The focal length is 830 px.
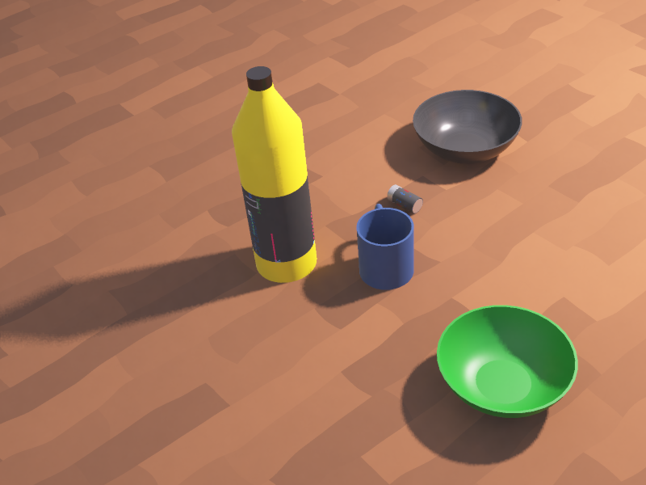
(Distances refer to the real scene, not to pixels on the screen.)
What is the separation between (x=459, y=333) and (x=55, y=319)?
0.551m

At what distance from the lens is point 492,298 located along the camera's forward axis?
1.111m

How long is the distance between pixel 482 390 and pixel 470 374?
0.084 ft

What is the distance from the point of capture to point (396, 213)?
1135 mm

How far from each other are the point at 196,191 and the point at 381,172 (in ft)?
0.976

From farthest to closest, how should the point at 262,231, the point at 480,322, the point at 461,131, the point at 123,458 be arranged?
the point at 461,131 → the point at 262,231 → the point at 480,322 → the point at 123,458

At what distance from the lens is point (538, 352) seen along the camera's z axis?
40.10 inches

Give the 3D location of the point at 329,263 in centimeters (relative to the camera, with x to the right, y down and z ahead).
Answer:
(0.9, 3.1, 118.3)

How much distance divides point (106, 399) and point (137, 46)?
0.889 meters

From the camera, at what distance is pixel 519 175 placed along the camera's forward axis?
1294 mm

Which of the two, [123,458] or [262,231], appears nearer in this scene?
[123,458]

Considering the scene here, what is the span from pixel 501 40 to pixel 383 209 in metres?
0.631

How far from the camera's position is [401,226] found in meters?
1.144

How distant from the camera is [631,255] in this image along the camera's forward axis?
1.149 metres

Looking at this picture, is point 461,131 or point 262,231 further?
point 461,131

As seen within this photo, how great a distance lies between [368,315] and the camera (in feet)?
3.626

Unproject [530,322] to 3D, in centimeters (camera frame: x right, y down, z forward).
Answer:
(25.7, 9.8, 102.4)

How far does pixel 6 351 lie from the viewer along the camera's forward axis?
3.634 feet

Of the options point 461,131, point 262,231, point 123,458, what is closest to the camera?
point 123,458

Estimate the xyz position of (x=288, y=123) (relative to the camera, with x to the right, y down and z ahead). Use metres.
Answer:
(-0.042, -0.145, 1.010)

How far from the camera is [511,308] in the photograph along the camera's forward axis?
1027 mm

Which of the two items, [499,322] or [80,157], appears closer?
[499,322]

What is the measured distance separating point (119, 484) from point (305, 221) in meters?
0.403
